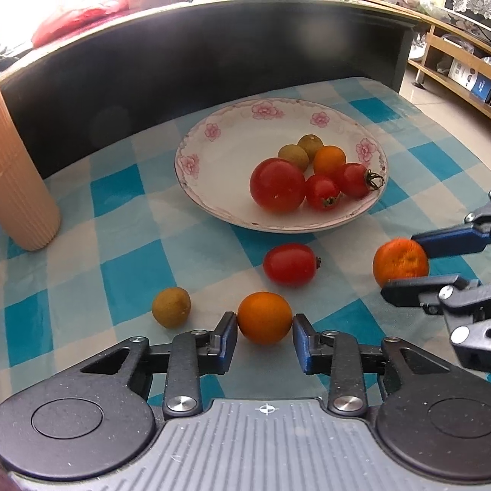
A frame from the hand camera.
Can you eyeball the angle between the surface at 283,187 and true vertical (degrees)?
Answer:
About 42°
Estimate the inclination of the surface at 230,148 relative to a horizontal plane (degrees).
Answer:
About 11°
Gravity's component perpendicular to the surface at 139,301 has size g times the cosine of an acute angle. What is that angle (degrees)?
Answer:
About 0°
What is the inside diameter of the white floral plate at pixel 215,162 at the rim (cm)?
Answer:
About 17.7cm
